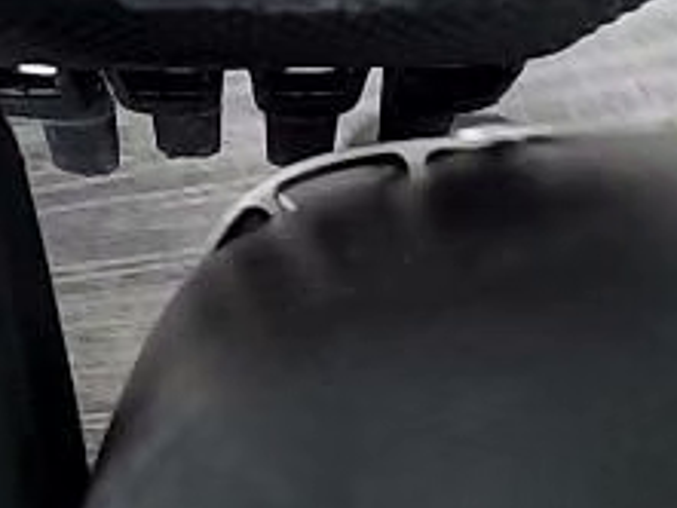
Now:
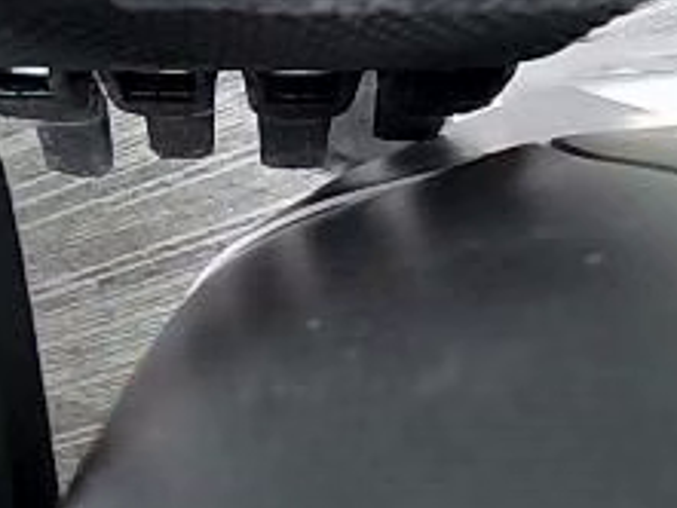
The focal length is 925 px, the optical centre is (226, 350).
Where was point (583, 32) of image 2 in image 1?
on the gripper
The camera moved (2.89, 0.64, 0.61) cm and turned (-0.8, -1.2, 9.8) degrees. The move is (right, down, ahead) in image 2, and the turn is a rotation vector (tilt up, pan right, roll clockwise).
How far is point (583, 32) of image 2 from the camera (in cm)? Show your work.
Match in image 1: it moves with the camera, so can't triangulate
Depth by eye: about 8.6 cm
